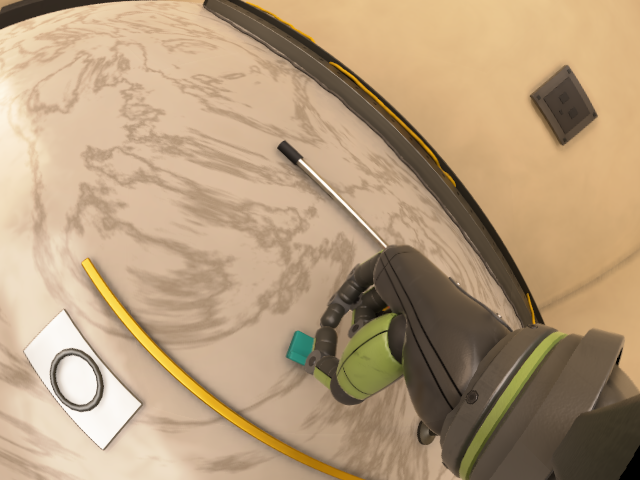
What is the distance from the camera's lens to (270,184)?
0.317m

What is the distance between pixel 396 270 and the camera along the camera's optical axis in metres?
0.114

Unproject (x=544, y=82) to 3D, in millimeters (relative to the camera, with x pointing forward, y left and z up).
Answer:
(524, -865, 607)

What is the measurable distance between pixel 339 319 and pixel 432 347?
10.7 cm

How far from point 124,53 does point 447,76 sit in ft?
3.362

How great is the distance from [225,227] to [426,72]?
975mm

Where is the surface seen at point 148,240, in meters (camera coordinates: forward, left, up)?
(0.191, 0.159, 0.000)

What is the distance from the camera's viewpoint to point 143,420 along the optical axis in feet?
0.384

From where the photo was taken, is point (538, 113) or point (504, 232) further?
point (504, 232)

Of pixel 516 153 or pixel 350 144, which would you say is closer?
pixel 350 144

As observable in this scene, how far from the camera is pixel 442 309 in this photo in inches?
3.02

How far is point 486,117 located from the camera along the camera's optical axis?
0.740 metres

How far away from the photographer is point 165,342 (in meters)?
0.161

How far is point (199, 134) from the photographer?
0.942 ft

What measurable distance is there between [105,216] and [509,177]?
4.004 feet

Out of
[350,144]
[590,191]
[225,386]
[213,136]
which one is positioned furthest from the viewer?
[590,191]

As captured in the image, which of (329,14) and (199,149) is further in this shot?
(329,14)

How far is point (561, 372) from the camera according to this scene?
0.102 feet

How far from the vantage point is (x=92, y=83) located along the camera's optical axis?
207 millimetres

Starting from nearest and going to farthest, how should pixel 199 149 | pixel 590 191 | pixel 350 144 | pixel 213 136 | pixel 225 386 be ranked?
pixel 225 386, pixel 199 149, pixel 213 136, pixel 350 144, pixel 590 191

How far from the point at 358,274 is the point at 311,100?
20.49 inches

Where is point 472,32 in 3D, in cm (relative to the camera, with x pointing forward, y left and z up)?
(56.9, -57.7, 78.5)

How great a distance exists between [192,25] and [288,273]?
2.506ft
